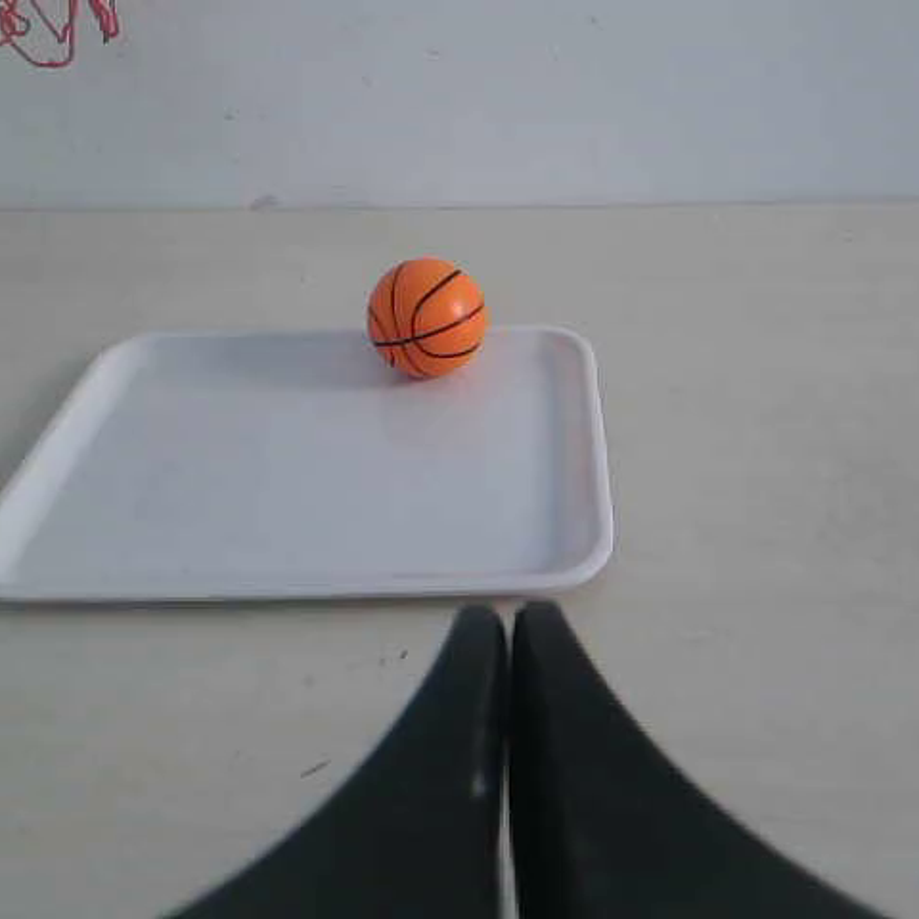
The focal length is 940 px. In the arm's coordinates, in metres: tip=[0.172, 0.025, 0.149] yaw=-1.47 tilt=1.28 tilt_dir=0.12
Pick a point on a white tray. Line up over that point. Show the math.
White tray: pixel (284, 500)
Going straight down, the gripper lands: below the picture
Offset right in the picture ≈ -0.105 m
Offset up in the picture ≈ 0.231 m
Picture right, in the arm's axes = (cos(yaw), sin(yaw)) = (cos(-1.47), sin(-1.47)) = (0.101, -0.995)
Picture up, in the arm's axes = (-sin(yaw), cos(yaw)) = (0.995, 0.101)
Move = offset right · picture right + offset up · picture up = -0.105 · (0.101, -0.995) + 0.231 · (0.995, 0.101) = (0.219, 0.128) m
Target = tip + move = (0.172, 0.025) + (0.219, 0.128) = (0.391, 0.153) m
Length of the move = √(0.219² + 0.128²) = 0.254 m
Lined up to begin with (within 0.02 m)? 0.254 ≥ 0.02, so no
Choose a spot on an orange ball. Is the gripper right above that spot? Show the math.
Orange ball: pixel (425, 316)
Going straight down, the gripper lands: below the picture
Offset right in the picture ≈ -0.045 m
Offset up in the picture ≈ 0.310 m
Picture right, in the arm's axes = (cos(yaw), sin(yaw)) = (cos(-1.47), sin(-1.47)) = (0.101, -0.995)
Picture up, in the arm's axes = (-sin(yaw), cos(yaw)) = (0.995, 0.101)
Move = offset right · picture right + offset up · picture up = -0.045 · (0.101, -0.995) + 0.310 · (0.995, 0.101) = (0.304, 0.076) m
Target = tip + move = (0.172, 0.025) + (0.304, 0.076) = (0.476, 0.101) m
Length of the move = √(0.304² + 0.076²) = 0.313 m
Lined up (within 0.02 m)? 0.313 ≥ 0.02, so no
